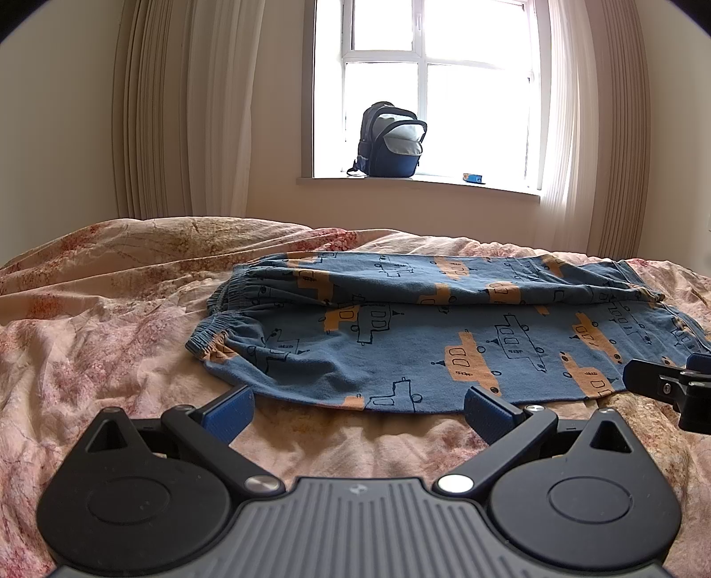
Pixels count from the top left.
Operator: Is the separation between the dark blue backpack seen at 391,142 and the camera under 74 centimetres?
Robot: No.
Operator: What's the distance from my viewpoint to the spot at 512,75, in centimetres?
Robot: 177.5 centimetres.
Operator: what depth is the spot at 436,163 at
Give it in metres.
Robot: 2.076 metres.
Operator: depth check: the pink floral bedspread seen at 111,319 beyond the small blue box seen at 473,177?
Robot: No.
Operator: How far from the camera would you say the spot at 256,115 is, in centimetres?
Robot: 154.3 centimetres.
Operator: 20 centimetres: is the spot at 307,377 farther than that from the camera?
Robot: Yes.
